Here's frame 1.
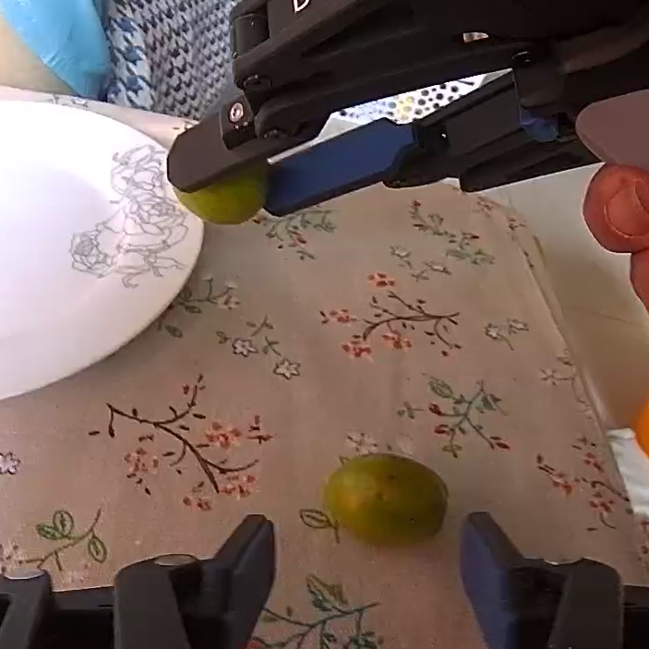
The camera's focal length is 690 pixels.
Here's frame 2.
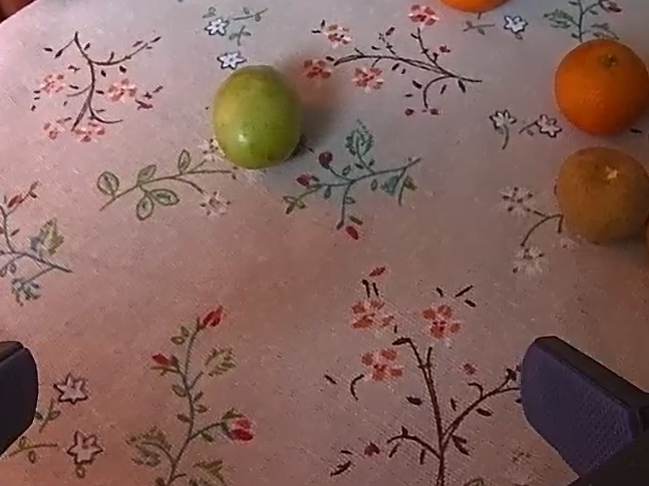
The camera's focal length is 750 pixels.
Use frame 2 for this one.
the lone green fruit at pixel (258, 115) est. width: 0.03 metres.
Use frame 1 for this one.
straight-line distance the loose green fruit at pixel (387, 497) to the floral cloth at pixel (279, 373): 0.07 metres.
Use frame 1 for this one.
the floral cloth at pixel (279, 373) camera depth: 0.25 metres.
